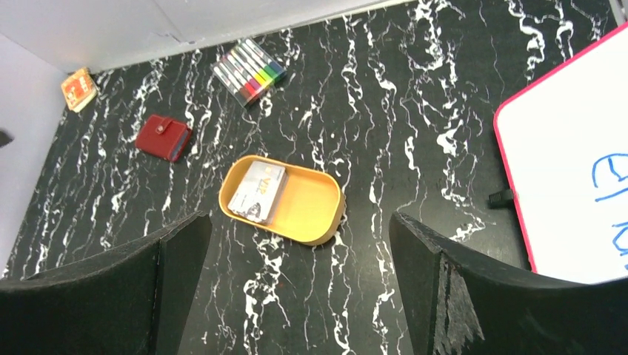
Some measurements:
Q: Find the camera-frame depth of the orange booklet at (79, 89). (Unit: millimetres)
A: Somewhere near 775 millimetres.
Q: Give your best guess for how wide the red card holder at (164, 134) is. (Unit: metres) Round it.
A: 0.08 metres wide.
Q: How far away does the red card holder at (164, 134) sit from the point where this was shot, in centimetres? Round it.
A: The camera is 61 centimetres from the red card holder at (164, 134).
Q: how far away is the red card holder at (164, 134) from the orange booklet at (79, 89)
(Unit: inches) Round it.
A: roughly 14 inches
